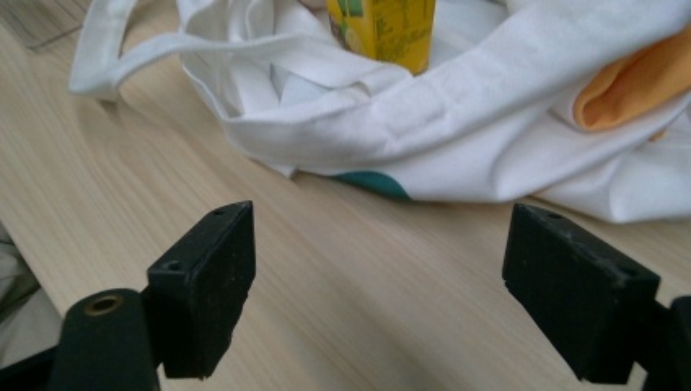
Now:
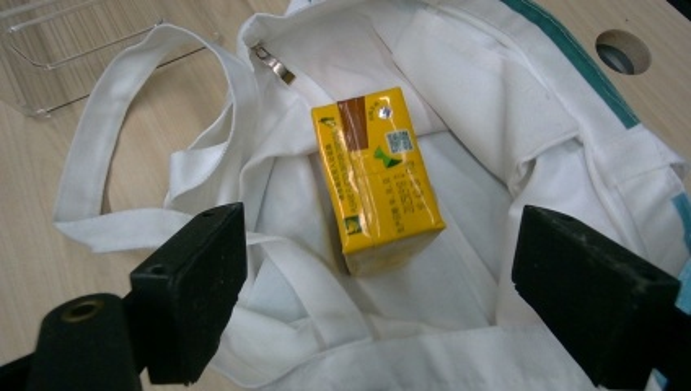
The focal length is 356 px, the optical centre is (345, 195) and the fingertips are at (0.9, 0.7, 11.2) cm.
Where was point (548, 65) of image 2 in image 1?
out of view
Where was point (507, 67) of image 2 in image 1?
out of view
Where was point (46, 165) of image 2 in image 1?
[54, 82]
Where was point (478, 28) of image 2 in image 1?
out of view
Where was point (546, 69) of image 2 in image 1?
out of view
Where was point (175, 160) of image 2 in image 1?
out of view
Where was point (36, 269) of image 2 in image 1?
[56, 158]
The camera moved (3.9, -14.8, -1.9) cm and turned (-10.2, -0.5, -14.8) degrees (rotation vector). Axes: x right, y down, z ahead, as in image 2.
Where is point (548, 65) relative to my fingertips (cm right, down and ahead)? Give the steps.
Match in image 1: out of view, so can't triangulate
Depth by eye: about 22.5 cm
Right of the camera: about 13.0 cm
Down from the camera: about -8.3 cm
From the fingertips = (right, down, depth) - fingertips = (13.0, -8.3, 22.5) - (0.9, 0.7, 11.2) = (12.1, -9.0, 11.3) cm
If I closed now, would that point be between the fingertips? no
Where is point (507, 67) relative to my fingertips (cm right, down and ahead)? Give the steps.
Match in image 1: out of view, so can't triangulate
Depth by eye: about 23.5 cm
Right of the camera = (x - centre x) * depth / focal length = (507 - 345) * 23.5 / 356 = 10.7 cm
Down from the camera = (y - centre y) * depth / focal length = (67 - 195) * 23.5 / 356 = -8.4 cm
From the fingertips = (right, down, depth) - fingertips = (10.7, -8.4, 23.5) - (0.9, 0.7, 11.2) = (9.8, -9.1, 12.3) cm
If I closed now, would that point be between the fingertips? no
